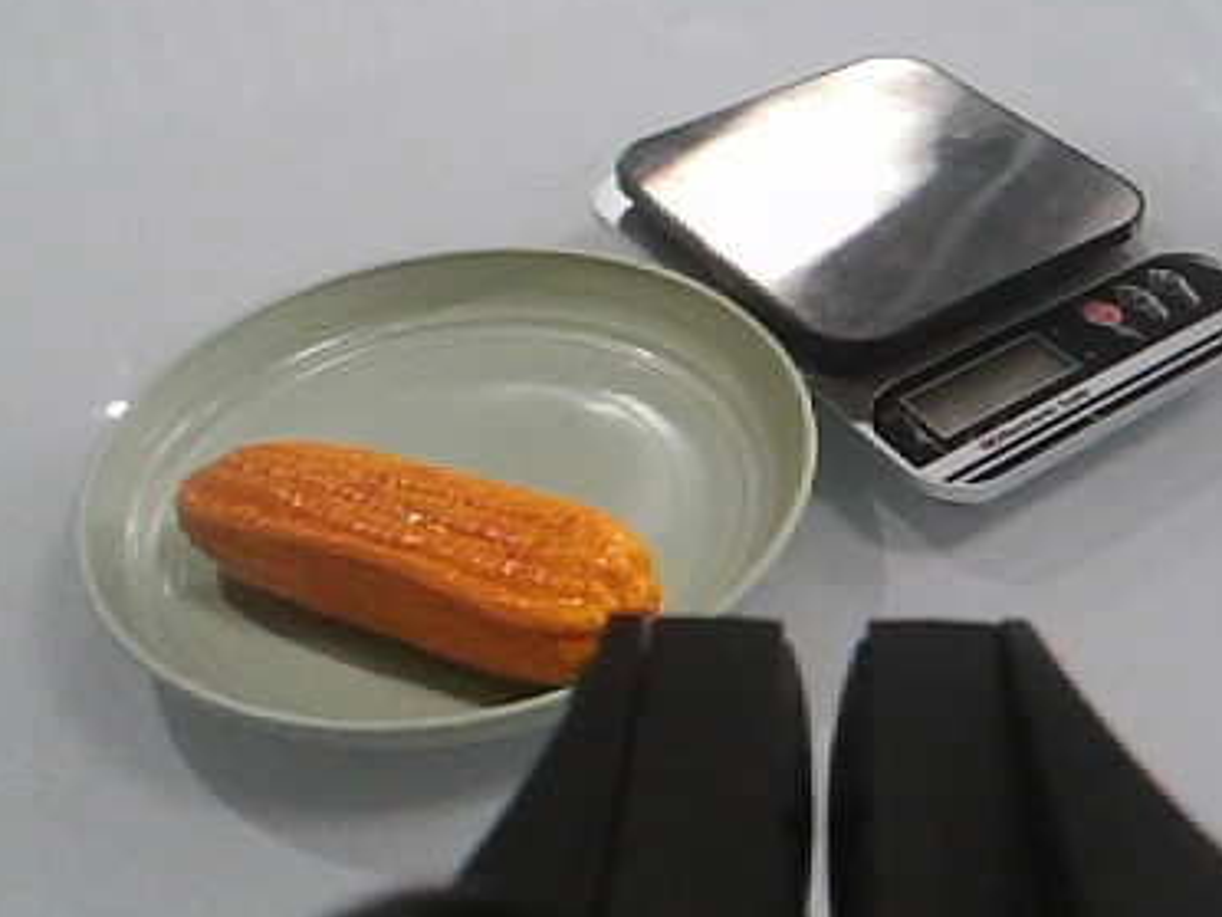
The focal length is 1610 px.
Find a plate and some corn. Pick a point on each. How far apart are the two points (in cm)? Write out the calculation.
Plate: pixel (576, 376), depth ≈ 50.4 cm
Corn: pixel (504, 576), depth ≈ 38.8 cm
Gap across the image ≈ 4.7 cm
Depth gap = 50.4 - 38.8 = 11.6 cm
Straight-line distance = sqrt(gap across the image^2 + depth gap^2) = sqrt(4.7^2 + 11.6^2) = 12.5 cm
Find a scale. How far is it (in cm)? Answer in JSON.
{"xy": [957, 281], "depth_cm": 49.3}
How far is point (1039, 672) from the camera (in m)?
0.104
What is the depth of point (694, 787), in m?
0.093
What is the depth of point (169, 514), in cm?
44.7
